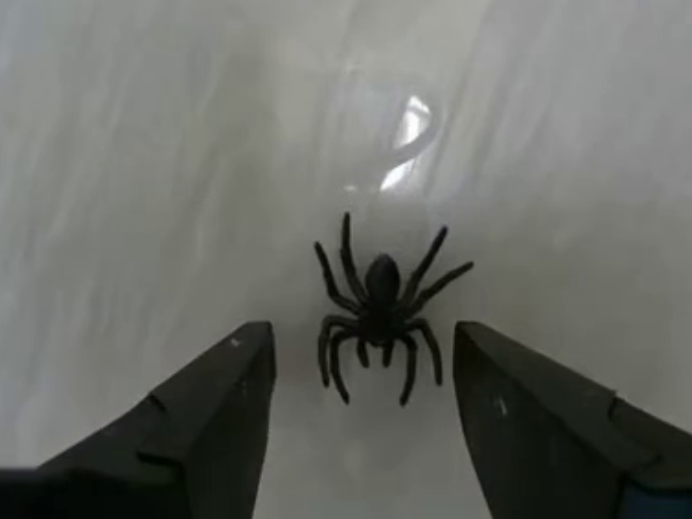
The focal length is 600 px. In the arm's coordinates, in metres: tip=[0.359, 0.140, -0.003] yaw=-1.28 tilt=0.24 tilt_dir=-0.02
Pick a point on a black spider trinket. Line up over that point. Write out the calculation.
Black spider trinket: at (381, 306)
Where the gripper would land: (362, 344)
Offset right in the image: about 0.003 m
Offset up in the image: about 0.007 m
Image right, in the arm's axes = (cos(yaw), sin(yaw)) = (cos(-1.28), sin(-1.28)) = (0.287, -0.958)
Image up, in the arm's axes = (-sin(yaw), cos(yaw)) = (0.958, 0.287)
Move = offset right * image right + offset up * image up = 0.003 * (0.287, -0.958) + 0.007 * (0.958, 0.287) = (0.008, -0.001) m
Target = tip + move = (0.359, 0.140) + (0.008, -0.001) = (0.367, 0.139) m
Length of the move = sqrt(0.008^2 + (-0.001)^2) = 0.008 m
Lined up to begin with (within 0.02 m)? 0.008 < 0.02, so yes
